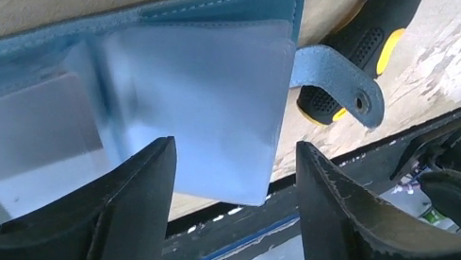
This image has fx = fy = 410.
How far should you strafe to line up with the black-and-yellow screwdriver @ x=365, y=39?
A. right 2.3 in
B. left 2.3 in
A. right 2.3 in
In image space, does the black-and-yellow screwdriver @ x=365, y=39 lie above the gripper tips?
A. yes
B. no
A. yes
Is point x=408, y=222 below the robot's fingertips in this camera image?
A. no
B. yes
B. yes
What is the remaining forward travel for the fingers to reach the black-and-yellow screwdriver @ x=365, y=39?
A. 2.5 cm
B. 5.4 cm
B. 5.4 cm
